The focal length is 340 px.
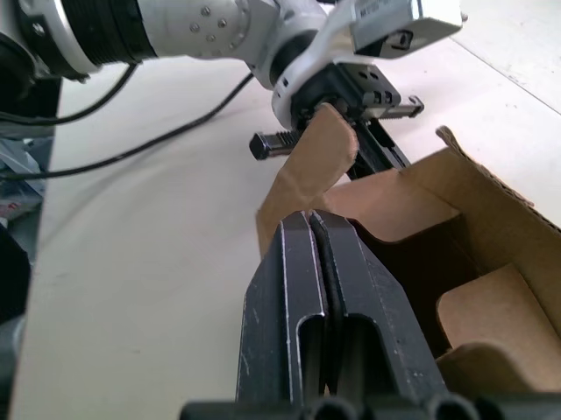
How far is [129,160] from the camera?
10.81 inches

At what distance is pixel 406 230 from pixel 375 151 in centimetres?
8.6

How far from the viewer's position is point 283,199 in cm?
12.9

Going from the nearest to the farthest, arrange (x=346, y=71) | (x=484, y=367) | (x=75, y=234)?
(x=484, y=367)
(x=346, y=71)
(x=75, y=234)

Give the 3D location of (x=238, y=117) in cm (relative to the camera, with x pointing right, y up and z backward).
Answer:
(-3.5, 7.6, -28.6)

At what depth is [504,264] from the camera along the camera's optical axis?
0.105 m

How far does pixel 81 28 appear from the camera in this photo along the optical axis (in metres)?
0.180

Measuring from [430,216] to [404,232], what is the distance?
0.016 metres

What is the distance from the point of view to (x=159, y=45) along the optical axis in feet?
0.640

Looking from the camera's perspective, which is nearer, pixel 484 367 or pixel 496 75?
pixel 484 367

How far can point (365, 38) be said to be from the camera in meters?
0.146

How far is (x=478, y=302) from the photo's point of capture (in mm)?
93

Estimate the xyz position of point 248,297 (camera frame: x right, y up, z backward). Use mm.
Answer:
(-6, -18, -67)

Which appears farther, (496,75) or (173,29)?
(496,75)

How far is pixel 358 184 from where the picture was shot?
125 mm

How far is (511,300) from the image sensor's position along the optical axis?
9.4cm

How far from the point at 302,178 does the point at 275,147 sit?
0.059 metres

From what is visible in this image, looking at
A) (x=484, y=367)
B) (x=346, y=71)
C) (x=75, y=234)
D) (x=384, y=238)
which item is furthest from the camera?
(x=75, y=234)

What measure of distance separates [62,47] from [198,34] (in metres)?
0.074

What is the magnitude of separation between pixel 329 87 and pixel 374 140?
0.039 meters

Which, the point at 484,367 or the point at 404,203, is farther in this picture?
the point at 404,203

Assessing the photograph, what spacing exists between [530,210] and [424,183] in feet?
0.114

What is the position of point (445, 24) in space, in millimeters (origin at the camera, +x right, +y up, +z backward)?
(67, 74, -137)
